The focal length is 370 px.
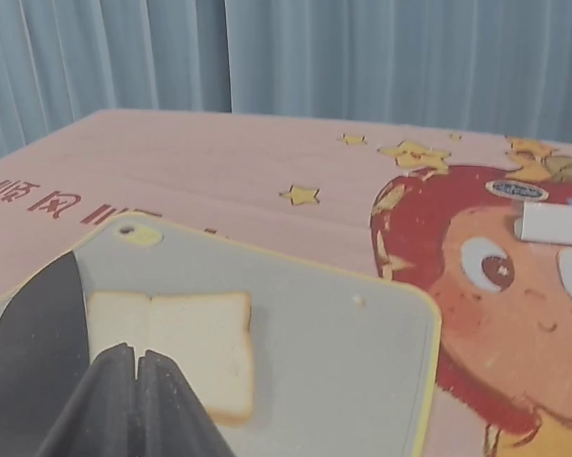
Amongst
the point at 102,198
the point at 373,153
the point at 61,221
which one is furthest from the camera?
the point at 373,153

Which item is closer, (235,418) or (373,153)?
(235,418)

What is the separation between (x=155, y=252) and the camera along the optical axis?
26.4 centimetres

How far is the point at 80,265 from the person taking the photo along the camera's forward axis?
24.1cm

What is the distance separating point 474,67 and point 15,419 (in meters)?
1.091

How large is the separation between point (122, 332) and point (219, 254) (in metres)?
0.099

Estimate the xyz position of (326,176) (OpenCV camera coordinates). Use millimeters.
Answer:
(42, -52, 389)

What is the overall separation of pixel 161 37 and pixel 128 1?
0.177 m

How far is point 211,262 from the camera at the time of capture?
10.34 inches

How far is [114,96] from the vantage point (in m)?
1.173

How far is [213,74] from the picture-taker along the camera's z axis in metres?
1.020

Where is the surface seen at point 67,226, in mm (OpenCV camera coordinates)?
(-190, 3, 289)

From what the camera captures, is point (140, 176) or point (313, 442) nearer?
point (313, 442)

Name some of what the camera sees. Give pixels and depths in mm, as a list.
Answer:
- bread (171, 344): 187 mm

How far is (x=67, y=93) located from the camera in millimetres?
1233

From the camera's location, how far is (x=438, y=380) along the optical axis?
0.652ft

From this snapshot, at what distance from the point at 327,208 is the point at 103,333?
0.702ft

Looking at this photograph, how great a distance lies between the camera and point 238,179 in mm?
377
